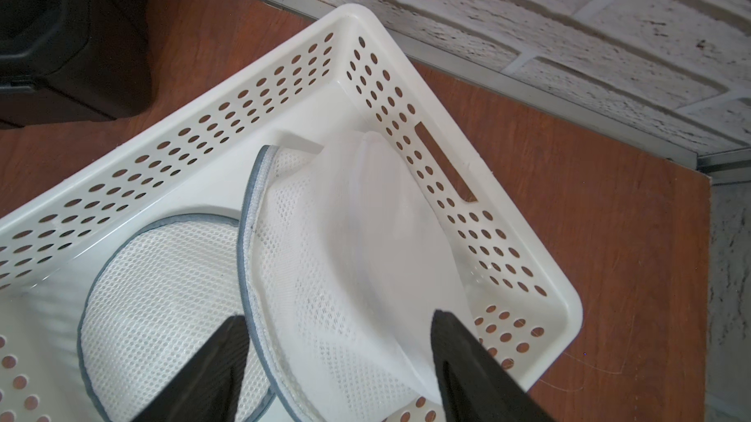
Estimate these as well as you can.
The white perforated basket at (234, 119) lies roughly 0.166m from the fingertips.
